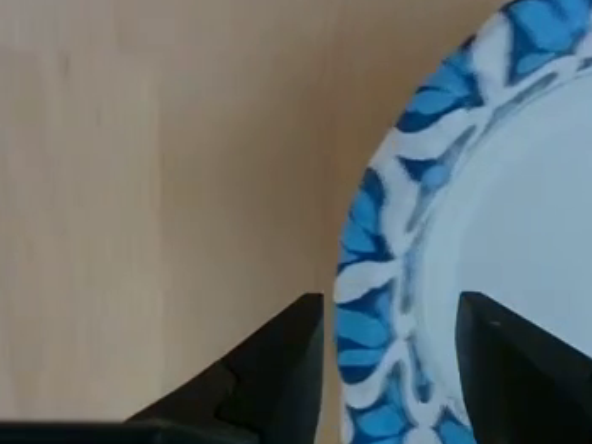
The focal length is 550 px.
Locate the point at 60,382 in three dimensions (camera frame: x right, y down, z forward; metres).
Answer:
(-0.074, 0.050, 0.179)

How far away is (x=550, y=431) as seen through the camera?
0.064 m

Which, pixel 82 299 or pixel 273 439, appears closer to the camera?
pixel 273 439

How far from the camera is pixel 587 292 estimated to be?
16.7 centimetres

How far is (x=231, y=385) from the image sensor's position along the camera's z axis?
2.67 inches

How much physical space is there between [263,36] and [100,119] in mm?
52

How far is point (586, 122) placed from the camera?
152 mm

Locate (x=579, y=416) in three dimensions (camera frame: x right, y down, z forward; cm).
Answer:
(3.1, 2.2, 5.8)

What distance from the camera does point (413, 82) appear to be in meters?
0.158

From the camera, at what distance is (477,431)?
0.293 feet

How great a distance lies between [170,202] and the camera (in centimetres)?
16.6

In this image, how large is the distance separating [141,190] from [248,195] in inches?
1.22

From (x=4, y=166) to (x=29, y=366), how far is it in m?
0.063

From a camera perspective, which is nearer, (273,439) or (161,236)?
(273,439)

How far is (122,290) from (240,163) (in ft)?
0.175

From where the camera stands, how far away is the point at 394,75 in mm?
157

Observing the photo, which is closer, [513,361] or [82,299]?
[513,361]

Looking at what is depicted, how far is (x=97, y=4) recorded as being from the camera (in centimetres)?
15.4

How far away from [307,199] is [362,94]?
3.5 centimetres

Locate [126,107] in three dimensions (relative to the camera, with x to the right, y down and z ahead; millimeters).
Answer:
(-48, -32, 160)

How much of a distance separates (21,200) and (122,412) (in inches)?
2.89
